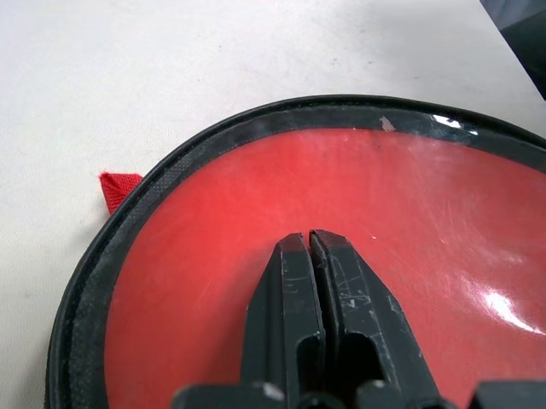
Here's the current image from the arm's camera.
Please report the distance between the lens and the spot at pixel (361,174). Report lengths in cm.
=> 12.9
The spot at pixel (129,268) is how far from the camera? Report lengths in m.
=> 0.099
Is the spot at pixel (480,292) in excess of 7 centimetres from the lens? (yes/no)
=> Yes
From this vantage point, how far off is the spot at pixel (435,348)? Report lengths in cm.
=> 9.3
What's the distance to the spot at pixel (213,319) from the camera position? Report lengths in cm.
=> 9.4
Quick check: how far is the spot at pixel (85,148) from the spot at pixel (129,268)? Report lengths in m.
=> 0.081
